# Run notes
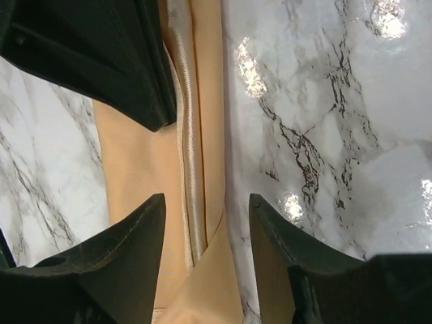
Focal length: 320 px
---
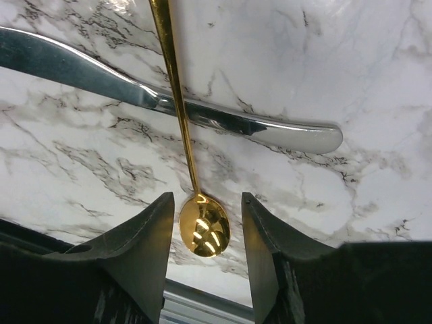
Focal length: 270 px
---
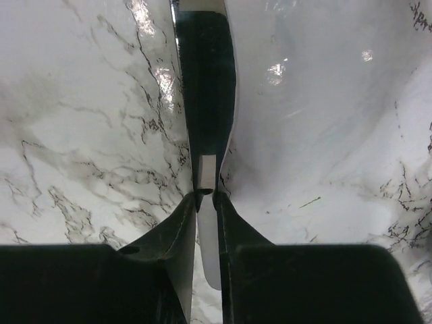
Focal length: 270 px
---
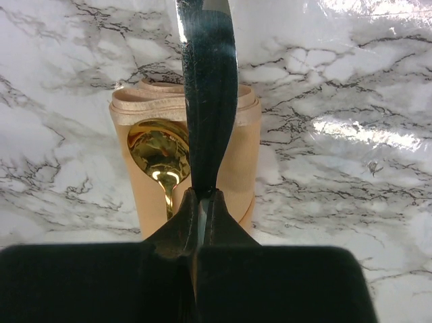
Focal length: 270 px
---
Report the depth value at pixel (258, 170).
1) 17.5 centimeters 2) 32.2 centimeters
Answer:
1)
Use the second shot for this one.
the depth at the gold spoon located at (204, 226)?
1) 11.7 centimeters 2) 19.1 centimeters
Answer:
2)
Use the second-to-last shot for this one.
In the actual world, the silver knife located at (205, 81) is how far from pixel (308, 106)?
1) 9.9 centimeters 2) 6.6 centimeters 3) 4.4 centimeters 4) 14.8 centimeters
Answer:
3)
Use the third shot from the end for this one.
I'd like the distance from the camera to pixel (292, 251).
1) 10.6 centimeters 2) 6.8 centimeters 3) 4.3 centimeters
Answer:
2)
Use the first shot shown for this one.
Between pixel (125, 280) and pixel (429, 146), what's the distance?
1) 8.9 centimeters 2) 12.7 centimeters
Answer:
2)
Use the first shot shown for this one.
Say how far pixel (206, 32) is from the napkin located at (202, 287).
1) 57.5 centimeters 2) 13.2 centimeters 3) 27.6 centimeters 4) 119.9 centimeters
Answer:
2)
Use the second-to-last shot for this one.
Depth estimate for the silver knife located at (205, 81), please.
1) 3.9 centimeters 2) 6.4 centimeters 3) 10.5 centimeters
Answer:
3)
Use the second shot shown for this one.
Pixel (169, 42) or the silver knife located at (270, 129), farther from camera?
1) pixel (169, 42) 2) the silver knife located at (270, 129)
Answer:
2)
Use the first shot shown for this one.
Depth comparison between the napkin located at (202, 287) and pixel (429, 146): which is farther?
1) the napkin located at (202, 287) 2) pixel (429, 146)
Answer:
1)
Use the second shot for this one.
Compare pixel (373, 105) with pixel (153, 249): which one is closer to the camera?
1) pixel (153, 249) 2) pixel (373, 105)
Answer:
1)
